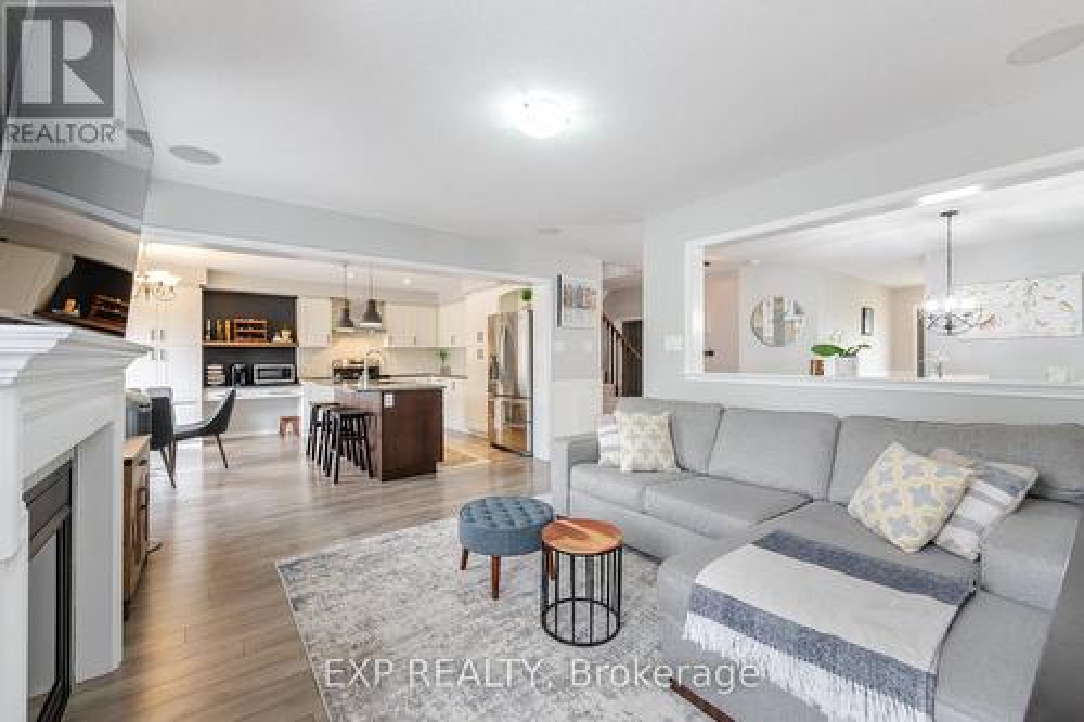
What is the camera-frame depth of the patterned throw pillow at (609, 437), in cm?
336.3
